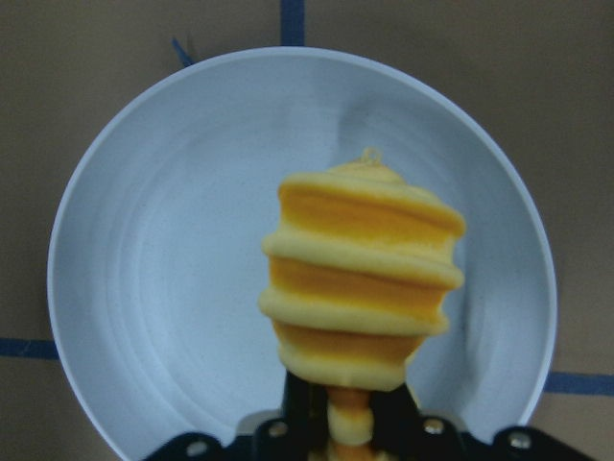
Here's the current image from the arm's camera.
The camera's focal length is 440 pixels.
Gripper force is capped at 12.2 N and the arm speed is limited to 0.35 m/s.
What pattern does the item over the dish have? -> Alternating pale yellow and orange bands
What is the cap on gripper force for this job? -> 12.2 N
What's the camera's distance to the plate located at 164,260? -> 20 cm
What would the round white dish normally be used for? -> It is normally used for holding or serving food.
Give the 3D distance separating the plate located at 164,260 and the spot located at 359,279. -> 11 cm
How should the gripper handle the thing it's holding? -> It should grip it gently and steadily, since it looks soft and could be squashed or dropped.
